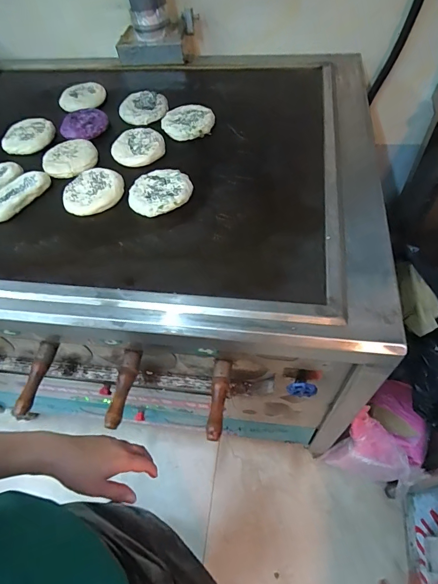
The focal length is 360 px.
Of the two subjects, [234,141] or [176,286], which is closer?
[176,286]

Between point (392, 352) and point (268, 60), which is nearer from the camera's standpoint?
point (392, 352)

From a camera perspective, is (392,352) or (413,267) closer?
(392,352)

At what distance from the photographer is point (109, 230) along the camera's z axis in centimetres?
70.5

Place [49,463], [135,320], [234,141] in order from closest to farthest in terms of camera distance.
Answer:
[49,463], [135,320], [234,141]

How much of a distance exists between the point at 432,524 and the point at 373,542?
0.226 m

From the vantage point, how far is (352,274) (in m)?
0.592

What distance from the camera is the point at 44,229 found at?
729mm

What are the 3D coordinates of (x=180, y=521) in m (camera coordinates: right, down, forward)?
(-0.128, 0.773, 1.254)

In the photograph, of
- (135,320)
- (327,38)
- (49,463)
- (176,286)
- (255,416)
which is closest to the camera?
(49,463)

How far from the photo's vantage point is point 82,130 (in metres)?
0.891

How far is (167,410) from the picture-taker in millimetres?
1072

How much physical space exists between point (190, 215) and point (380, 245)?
0.349 metres

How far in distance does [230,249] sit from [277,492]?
3.219ft

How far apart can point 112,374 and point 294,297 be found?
0.543 m

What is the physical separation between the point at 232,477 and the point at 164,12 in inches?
57.48

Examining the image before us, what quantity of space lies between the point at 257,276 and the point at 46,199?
49.2 cm

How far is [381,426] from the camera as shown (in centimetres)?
96.4

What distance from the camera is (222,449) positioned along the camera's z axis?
1327 millimetres

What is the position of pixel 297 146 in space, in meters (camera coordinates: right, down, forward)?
(0.170, -0.314, 0.765)

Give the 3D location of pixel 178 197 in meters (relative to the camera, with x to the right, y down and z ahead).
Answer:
(-0.079, -0.185, 0.699)

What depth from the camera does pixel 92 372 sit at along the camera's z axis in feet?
2.980

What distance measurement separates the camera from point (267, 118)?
2.716 ft
